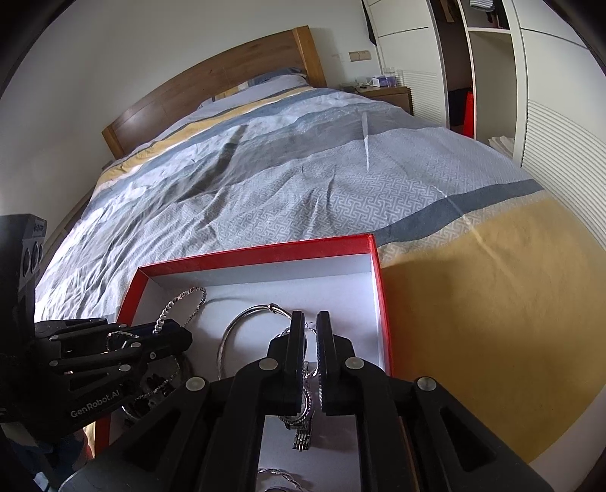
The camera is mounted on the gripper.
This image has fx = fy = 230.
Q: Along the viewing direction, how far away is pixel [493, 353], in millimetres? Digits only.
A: 90
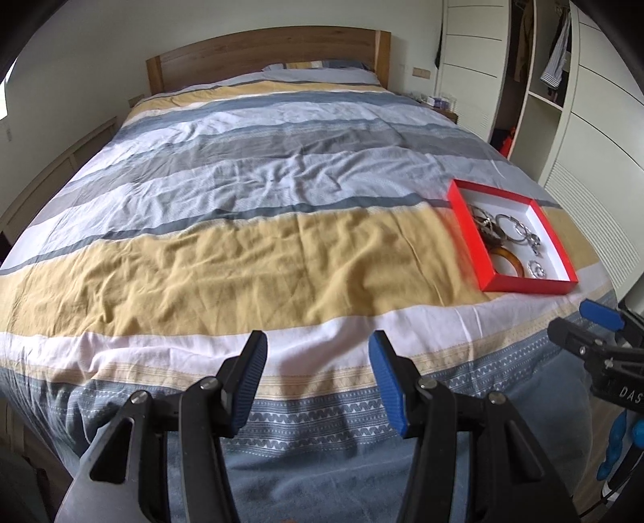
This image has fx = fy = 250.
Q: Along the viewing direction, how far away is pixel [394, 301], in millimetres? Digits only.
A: 248
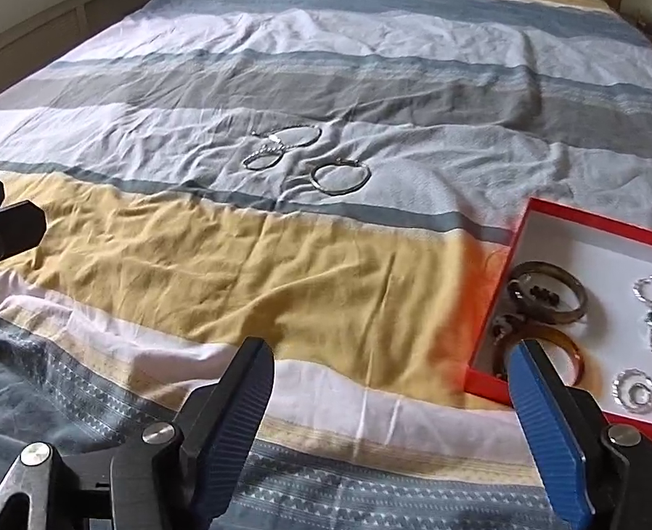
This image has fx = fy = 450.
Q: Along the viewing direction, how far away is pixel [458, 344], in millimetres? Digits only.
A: 348
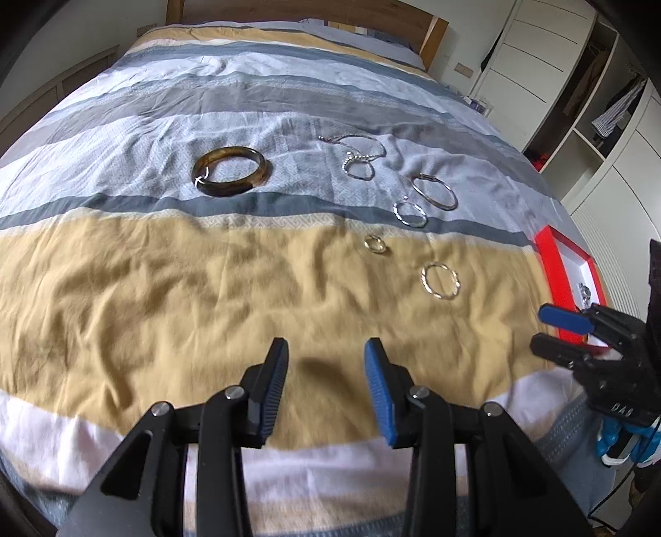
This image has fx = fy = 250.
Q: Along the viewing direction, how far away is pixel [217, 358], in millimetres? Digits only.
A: 132
